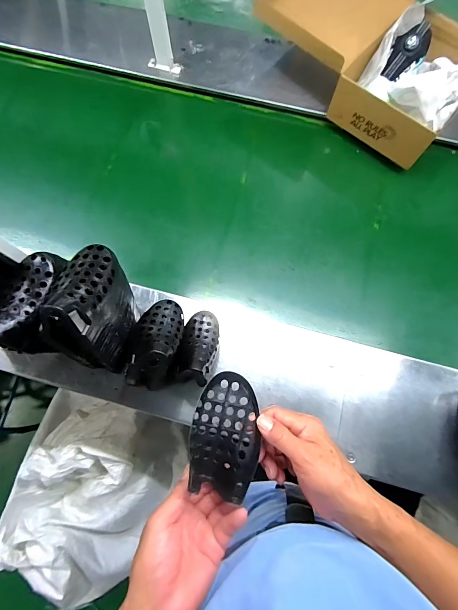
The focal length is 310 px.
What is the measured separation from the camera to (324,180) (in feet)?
2.498

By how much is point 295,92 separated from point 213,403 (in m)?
0.828

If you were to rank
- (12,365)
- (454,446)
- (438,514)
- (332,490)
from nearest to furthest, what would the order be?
1. (332,490)
2. (454,446)
3. (12,365)
4. (438,514)

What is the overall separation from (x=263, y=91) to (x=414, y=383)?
79.8 centimetres

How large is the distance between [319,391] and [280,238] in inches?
13.52

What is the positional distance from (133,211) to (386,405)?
0.698 m

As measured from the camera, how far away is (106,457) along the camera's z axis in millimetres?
878

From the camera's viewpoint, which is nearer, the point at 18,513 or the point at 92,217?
the point at 92,217

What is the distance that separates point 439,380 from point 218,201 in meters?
0.608

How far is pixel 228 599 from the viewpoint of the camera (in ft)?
0.915

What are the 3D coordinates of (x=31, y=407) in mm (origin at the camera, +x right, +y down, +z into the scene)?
(-844, 429, 1364)

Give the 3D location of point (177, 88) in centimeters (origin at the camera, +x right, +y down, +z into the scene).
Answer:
(-13.9, -58.7, 81.1)

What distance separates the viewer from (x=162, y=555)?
0.311 m

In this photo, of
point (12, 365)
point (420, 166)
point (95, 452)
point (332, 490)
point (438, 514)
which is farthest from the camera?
point (438, 514)

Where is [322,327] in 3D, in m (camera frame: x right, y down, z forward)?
(0.203, 0.043, 0.676)

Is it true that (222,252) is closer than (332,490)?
No

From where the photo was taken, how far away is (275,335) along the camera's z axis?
0.667 metres

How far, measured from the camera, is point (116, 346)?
498 millimetres

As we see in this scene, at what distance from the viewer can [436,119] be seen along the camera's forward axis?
67.5 centimetres

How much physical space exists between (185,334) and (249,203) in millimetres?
371

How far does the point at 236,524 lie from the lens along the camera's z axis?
0.340 m

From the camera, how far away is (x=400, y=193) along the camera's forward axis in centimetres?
74.7

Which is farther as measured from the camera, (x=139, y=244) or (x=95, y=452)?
(x=95, y=452)
